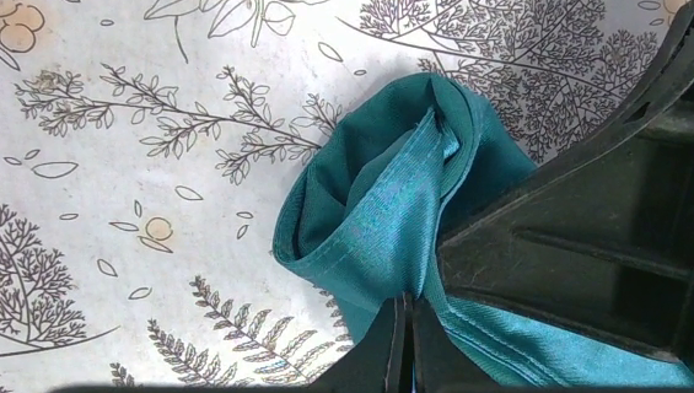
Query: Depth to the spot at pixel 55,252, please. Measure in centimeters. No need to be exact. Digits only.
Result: 17
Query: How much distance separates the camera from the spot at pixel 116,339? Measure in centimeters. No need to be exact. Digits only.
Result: 17
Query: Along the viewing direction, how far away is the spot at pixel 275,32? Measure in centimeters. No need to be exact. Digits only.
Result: 17
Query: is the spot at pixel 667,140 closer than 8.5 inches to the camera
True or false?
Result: true
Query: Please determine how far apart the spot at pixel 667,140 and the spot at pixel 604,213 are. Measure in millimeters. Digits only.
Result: 25
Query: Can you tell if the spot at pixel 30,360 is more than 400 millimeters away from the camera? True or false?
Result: false
